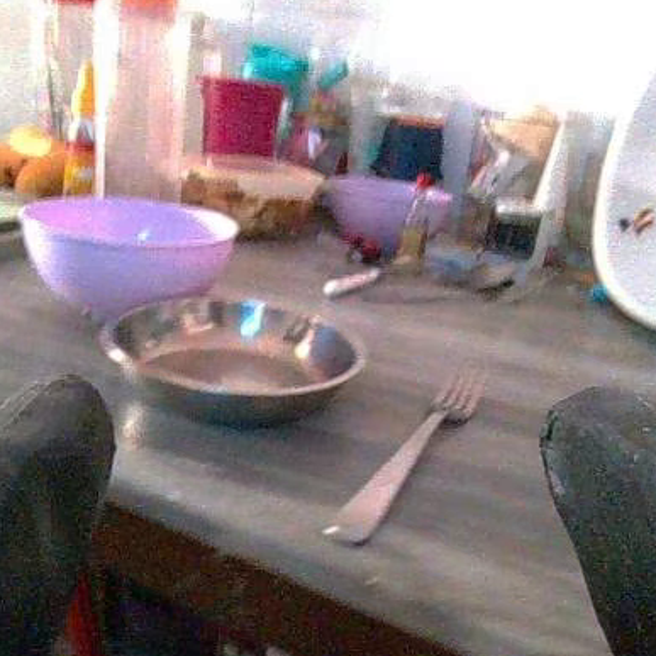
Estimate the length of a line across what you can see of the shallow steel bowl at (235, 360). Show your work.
True size ≈ 13.1 cm
Opposite edges: (100, 340), (353, 379)
Size in the image = √((353 − 100)² + (379 − 340)²) = 256 px
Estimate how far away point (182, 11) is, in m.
0.57
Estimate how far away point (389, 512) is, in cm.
29.8
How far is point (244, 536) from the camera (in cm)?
28.1
